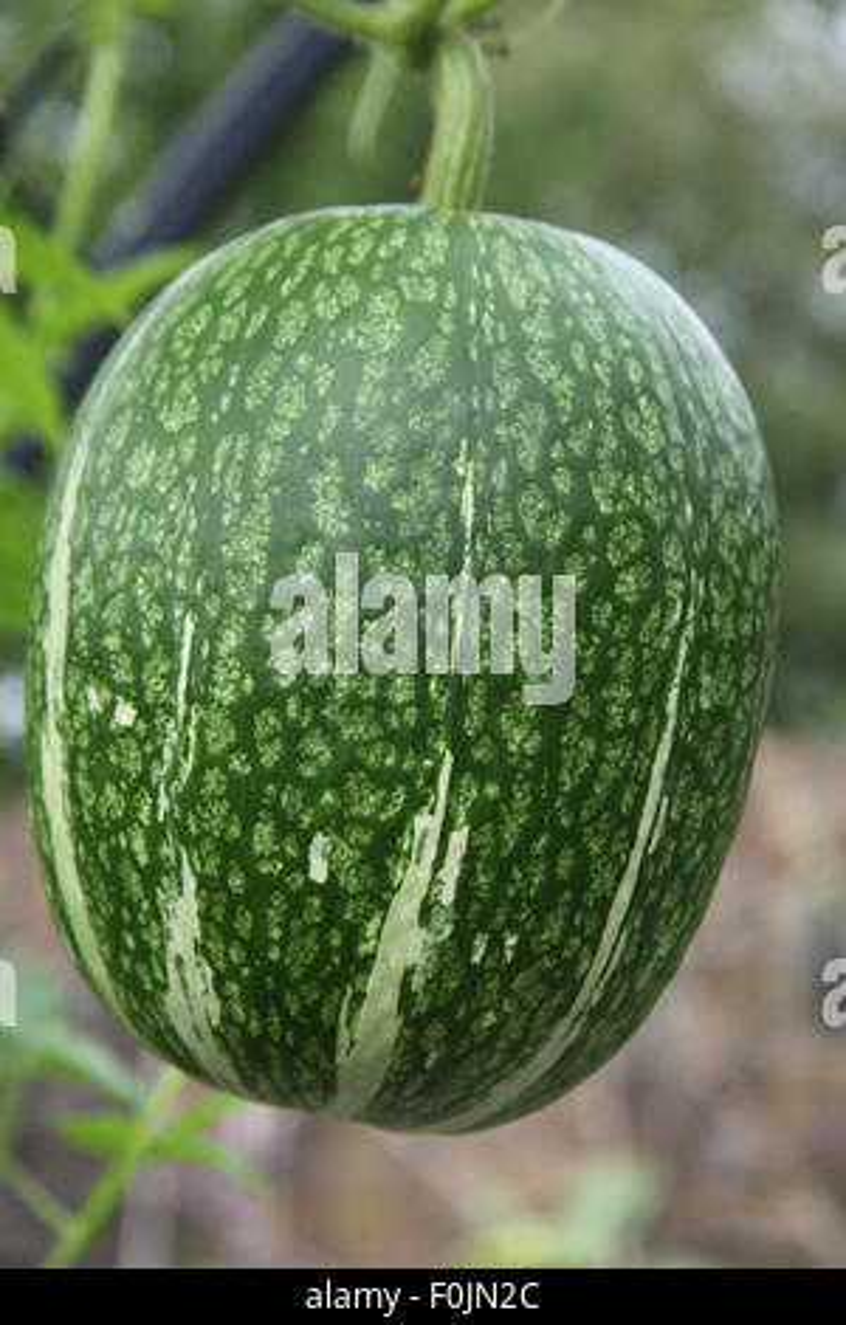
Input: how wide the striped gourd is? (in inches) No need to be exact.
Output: ~7 inches.
